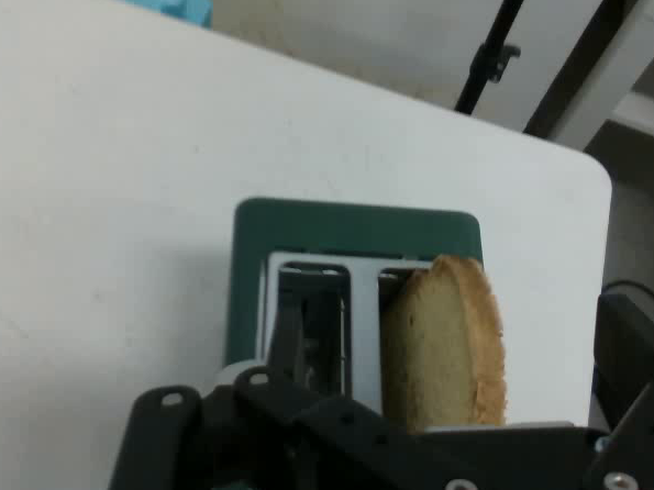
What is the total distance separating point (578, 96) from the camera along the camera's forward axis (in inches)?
43.56

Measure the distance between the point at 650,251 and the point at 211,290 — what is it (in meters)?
1.015

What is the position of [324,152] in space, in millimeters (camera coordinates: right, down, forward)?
(-2, -78, 557)

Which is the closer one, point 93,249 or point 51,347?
point 51,347

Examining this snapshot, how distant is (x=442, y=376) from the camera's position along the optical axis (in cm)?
28.5

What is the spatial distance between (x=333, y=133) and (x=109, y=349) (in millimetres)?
253

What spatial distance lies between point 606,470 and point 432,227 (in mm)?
249

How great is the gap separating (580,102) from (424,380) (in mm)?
923

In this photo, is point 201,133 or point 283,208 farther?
point 201,133

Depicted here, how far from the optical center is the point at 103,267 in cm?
48.1

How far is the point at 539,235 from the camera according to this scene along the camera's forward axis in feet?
1.785

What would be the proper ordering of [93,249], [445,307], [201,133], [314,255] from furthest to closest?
[201,133] → [93,249] → [314,255] → [445,307]

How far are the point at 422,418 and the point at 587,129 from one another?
3.172 ft

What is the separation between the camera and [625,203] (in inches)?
50.49

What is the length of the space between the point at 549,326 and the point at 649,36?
0.658 metres

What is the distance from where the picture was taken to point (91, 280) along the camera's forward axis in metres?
0.476

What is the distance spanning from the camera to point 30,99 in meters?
0.542

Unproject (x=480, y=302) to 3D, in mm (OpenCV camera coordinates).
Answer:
(63, 24, 270)

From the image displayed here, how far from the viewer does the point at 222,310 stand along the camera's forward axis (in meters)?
0.477

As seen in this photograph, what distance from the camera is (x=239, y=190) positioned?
20.77 inches

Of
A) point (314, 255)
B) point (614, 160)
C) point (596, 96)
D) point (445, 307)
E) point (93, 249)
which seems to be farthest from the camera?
point (614, 160)

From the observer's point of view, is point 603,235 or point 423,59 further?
point 423,59

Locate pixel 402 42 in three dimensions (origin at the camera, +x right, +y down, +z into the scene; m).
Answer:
(0.130, -0.348, 1.139)
